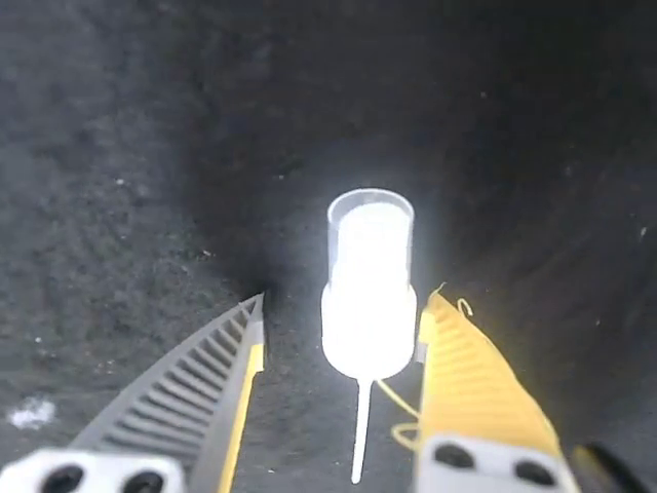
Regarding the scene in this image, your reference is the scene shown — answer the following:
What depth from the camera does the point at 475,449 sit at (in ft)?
0.253

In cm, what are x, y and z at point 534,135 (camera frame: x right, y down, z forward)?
(4.6, -2.2, 9.8)

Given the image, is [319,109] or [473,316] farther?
[473,316]

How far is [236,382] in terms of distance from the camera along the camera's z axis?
98 millimetres

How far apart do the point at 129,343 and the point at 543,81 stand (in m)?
0.116

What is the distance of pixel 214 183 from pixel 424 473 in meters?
0.066

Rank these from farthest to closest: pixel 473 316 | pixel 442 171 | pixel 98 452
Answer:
pixel 473 316 > pixel 442 171 > pixel 98 452

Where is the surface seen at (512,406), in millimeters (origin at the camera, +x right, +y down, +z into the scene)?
(36, 30, 87)

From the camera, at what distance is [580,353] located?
0.154 m

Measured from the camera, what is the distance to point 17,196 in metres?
0.094

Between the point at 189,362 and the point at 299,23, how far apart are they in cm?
7.0

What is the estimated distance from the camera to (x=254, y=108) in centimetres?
8.8

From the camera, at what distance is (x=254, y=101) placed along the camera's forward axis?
0.087 meters

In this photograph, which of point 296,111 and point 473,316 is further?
point 473,316

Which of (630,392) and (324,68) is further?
(630,392)

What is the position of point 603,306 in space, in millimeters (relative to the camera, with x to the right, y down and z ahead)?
(85, 19, 139)

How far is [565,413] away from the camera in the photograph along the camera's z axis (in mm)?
179

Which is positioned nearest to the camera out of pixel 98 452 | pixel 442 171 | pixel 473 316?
pixel 98 452

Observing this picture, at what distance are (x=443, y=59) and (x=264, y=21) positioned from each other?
3.3 cm

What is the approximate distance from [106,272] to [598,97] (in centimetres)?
11.3

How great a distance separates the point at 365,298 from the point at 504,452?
1.83 inches

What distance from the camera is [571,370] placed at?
0.160 metres

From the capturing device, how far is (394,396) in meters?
0.159
